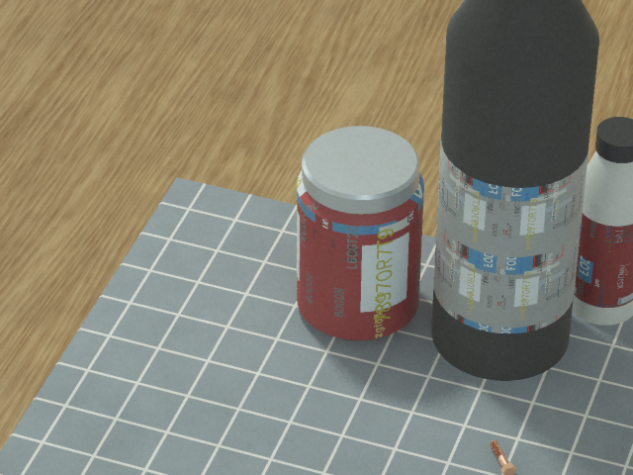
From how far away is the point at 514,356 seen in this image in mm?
1474

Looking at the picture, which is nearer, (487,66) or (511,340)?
(487,66)

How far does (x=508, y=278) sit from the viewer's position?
1.432 metres

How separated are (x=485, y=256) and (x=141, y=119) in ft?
4.576

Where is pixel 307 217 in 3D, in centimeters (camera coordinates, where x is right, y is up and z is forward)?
(-0.6, 1.2, 146.3)

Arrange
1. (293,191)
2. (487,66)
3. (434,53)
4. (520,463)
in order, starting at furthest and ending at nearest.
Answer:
(434,53) > (293,191) > (520,463) > (487,66)

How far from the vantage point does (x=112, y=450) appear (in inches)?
56.61

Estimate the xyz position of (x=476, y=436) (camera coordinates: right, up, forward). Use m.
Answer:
(0.097, -0.121, 1.449)

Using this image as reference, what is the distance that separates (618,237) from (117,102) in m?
1.399

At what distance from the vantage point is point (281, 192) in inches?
105.36

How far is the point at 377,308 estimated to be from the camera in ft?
4.889

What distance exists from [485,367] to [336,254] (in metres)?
0.118

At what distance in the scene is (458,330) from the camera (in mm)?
1474

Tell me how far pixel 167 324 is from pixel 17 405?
3.016ft

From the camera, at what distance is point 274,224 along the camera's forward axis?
160.2 centimetres

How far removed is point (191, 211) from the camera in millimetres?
1611

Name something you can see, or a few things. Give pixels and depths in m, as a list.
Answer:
- bottle [607,229]: 1.475 m
- jar [359,233]: 1.448 m

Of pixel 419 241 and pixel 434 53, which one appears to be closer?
pixel 419 241
